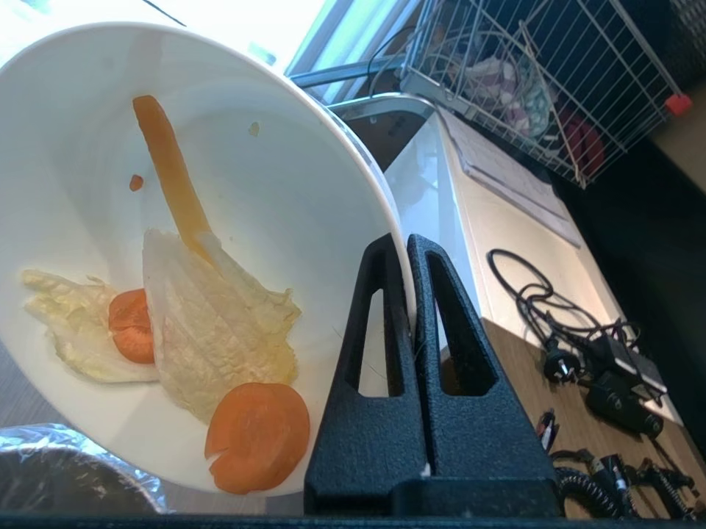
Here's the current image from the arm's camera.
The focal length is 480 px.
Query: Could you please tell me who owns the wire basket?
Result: Sorry, the photo can't show that.
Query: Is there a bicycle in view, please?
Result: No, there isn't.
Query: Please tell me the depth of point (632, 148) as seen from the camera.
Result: Roughly 97.3cm
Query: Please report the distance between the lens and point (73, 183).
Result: Roughly 17.5cm
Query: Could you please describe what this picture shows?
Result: A black gripper is holding the rim of a white bowl with a few vegetable pieces in it, with a wire basket and black cables on surfaces in the background.
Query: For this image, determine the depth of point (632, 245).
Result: Roughly 93.6cm
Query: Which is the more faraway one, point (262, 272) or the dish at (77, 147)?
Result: Point (262, 272)
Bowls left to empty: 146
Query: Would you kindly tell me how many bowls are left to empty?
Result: There are 146 bowls left to empty.
